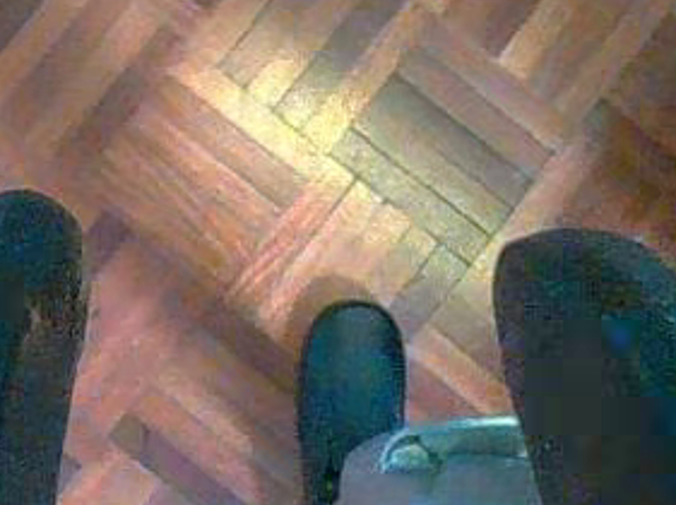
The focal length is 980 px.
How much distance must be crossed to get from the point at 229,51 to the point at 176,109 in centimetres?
5.2

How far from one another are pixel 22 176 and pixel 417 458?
1.275ft

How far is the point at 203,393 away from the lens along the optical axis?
25.38 inches

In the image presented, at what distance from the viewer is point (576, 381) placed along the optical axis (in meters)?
0.09

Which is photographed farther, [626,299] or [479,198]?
[479,198]

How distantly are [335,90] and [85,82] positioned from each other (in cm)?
16.6

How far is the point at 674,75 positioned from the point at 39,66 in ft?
1.39

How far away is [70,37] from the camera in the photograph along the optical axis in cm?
63.0

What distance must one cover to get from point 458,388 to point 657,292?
1.933 ft

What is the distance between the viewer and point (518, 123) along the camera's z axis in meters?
0.67

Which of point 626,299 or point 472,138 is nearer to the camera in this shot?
point 626,299

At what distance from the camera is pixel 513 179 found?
667 millimetres

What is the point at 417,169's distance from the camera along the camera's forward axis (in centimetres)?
66.0

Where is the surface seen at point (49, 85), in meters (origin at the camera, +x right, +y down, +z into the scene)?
(-0.191, -0.111, 0.629)

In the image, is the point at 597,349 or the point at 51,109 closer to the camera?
the point at 597,349

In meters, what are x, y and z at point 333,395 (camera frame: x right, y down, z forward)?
(-0.004, 0.089, 0.623)

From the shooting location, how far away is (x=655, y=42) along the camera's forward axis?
2.208ft

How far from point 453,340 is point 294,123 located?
0.18 meters

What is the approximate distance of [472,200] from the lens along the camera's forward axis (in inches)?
26.15

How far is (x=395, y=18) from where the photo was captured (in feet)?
2.15

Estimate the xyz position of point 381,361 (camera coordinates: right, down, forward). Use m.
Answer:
(0.026, 0.069, 0.635)
